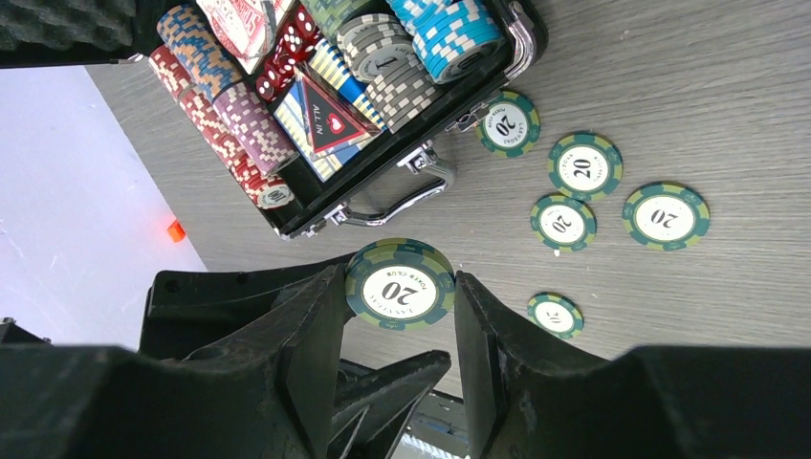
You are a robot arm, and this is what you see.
(1) What's the distance to the green-rimmed round poker chip located at [583, 164] from the camera position (mm)?
Solution: 226 mm
(2) Can you tell how far the green chip located at [666, 210] is from the camera (mm)?
Solution: 214 mm
(3) Would you mind estimating how wide the green-rimmed round poker chip located at [583, 164] is (mm)?
Solution: 40 mm
(4) Using depth, how far is the green-rimmed round poker chip located at [583, 164] from the green chip located at [666, 210] (mm)?
Solution: 48 mm
